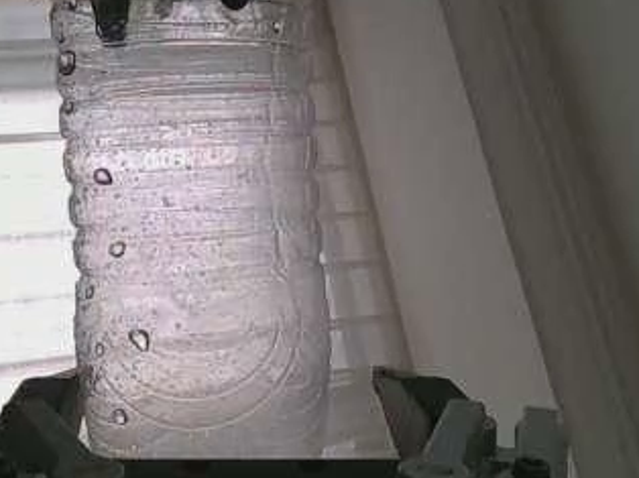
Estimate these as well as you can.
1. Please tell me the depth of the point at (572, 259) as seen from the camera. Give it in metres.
2.168 metres
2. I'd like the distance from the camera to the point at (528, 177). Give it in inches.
86.9 inches
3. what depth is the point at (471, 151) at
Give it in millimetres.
2249 millimetres
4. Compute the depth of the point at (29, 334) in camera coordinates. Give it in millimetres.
2433 millimetres
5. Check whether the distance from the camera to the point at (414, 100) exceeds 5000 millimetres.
no
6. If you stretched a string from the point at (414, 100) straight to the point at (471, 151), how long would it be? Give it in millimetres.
353 millimetres
